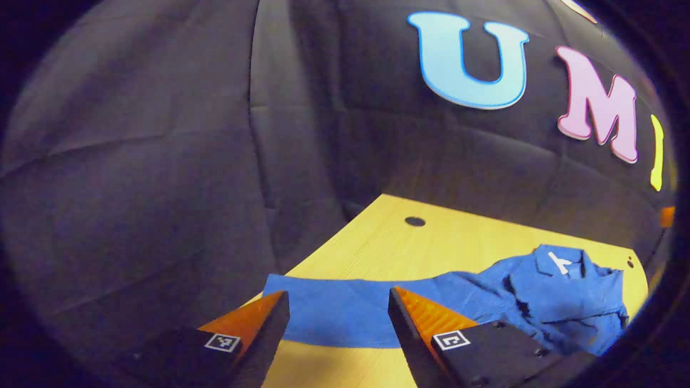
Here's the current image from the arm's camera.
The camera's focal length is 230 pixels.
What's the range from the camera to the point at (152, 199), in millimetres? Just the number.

328

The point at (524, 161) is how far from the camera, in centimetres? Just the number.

44.2

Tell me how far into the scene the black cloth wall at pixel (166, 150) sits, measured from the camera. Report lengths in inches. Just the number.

13.5

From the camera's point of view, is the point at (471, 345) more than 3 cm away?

yes

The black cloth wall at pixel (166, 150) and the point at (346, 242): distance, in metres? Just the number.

0.419

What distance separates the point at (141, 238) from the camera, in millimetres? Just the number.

305

